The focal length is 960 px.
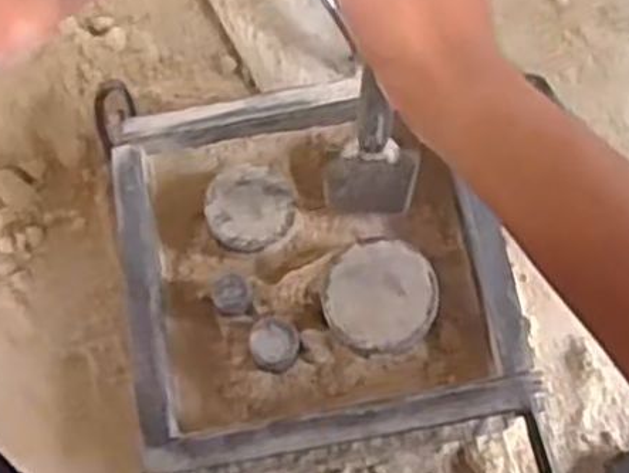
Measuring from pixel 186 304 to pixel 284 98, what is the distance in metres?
0.153

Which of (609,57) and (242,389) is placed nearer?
(242,389)

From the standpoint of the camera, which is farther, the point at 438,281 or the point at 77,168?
the point at 77,168

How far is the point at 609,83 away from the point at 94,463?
49.8 centimetres

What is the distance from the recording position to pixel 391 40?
34.4cm

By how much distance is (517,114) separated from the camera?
1.103ft

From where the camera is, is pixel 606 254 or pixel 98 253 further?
pixel 98 253

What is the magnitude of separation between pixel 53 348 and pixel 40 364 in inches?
0.57

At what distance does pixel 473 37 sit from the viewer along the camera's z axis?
350 mm

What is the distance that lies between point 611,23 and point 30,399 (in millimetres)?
554

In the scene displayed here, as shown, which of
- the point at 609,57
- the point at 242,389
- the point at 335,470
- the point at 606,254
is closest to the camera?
the point at 606,254

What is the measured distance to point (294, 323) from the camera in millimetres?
624

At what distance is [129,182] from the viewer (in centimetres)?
63.9

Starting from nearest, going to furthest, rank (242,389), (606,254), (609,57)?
1. (606,254)
2. (242,389)
3. (609,57)

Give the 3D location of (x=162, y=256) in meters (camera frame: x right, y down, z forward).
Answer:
(-0.102, 0.013, 0.647)

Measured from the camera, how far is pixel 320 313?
2.049ft

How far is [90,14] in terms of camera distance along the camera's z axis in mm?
777

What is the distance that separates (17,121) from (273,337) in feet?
0.968

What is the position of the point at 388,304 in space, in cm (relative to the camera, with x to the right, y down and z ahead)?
(4.6, 4.2, 60.3)

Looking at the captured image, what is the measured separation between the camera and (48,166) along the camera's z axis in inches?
29.93

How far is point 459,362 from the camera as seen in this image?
2.043 feet

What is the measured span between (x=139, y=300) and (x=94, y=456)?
153mm

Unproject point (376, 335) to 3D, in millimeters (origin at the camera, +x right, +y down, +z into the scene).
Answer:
(39, 61, 602)
